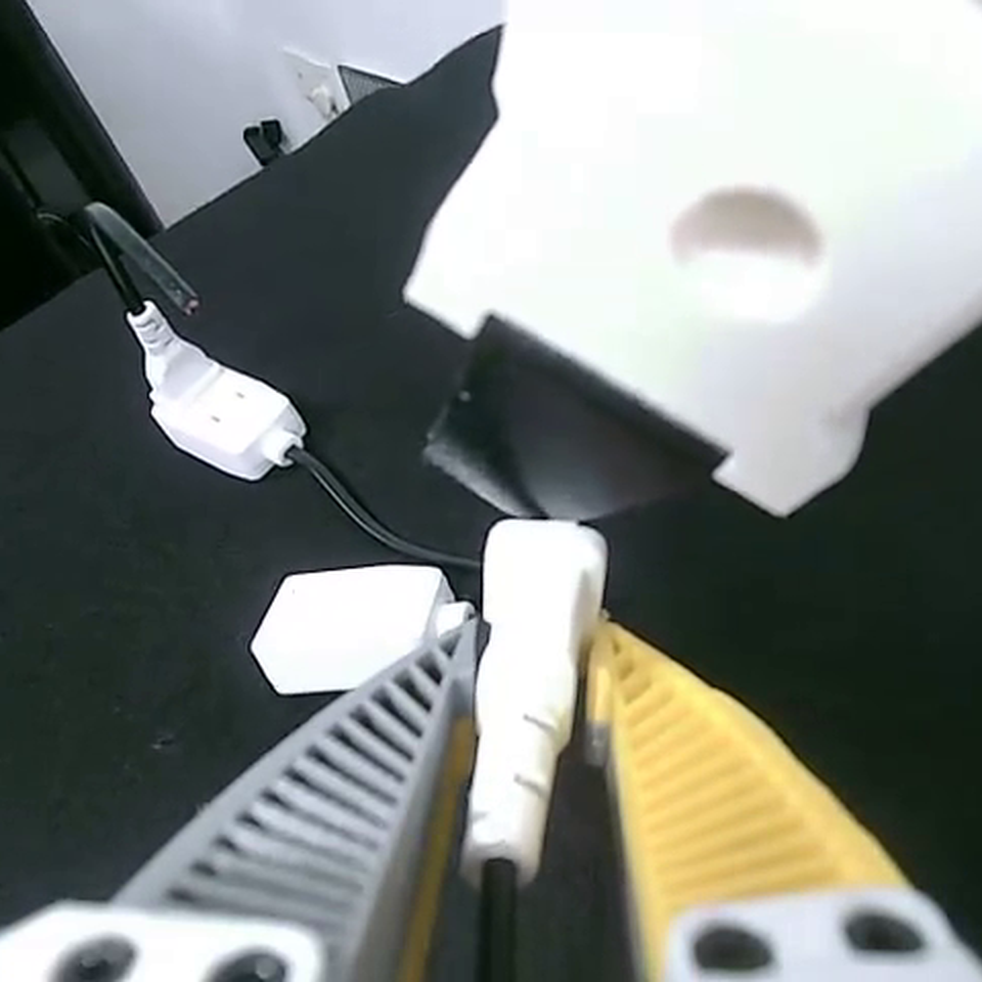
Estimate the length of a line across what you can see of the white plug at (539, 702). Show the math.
Real size ≈ 1.2 cm
Opposite edges: (476, 697), (576, 706)
Apparent size = √((576 − 476)² + (706 − 697)²) = 100 px
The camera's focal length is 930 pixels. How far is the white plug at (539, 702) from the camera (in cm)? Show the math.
Distance from the camera = focal length × real size / apparent size = 930 × 1.2 / 100 = 11.2 cm
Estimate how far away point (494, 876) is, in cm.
9.8
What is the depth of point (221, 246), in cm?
54.6
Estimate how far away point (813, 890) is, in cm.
7.9
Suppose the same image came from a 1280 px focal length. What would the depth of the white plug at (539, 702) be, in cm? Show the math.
Distance from the camera = focal length × real size / apparent size = 1280 × 1.2 / 100 = 15.4 cm
